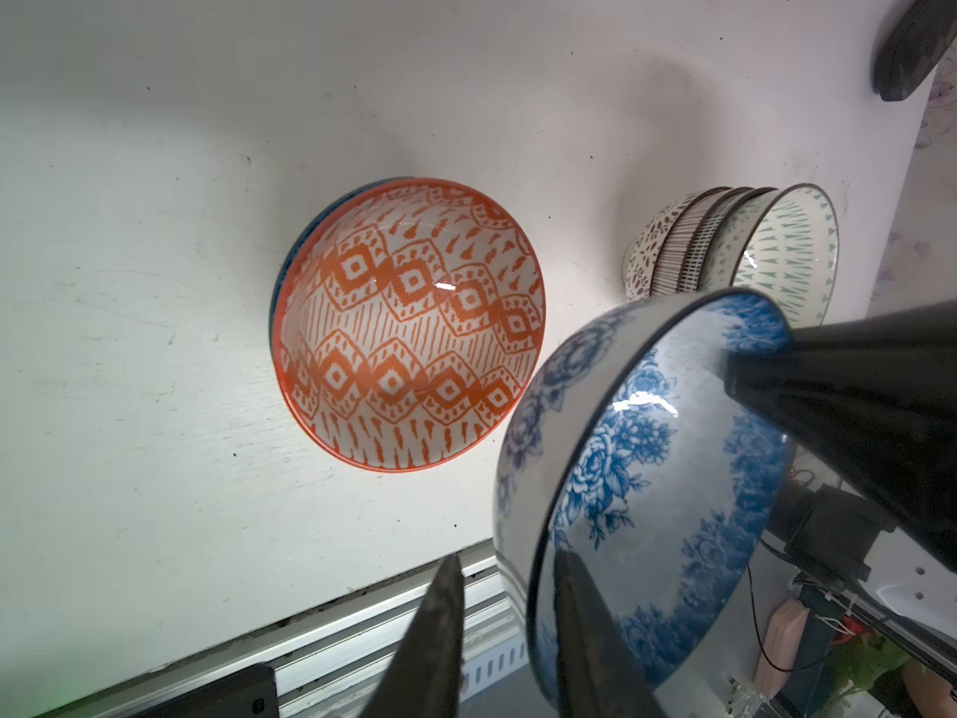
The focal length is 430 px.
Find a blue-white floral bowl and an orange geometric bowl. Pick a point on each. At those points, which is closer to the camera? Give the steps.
Blue-white floral bowl: at (639, 467), depth: about 17.2 cm
Orange geometric bowl: at (409, 297), depth: about 22.3 cm
Depths: 17.2 < 22.3
Closer to the camera: blue-white floral bowl
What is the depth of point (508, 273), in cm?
21.2
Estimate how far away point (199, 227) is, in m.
0.19
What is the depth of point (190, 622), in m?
0.23
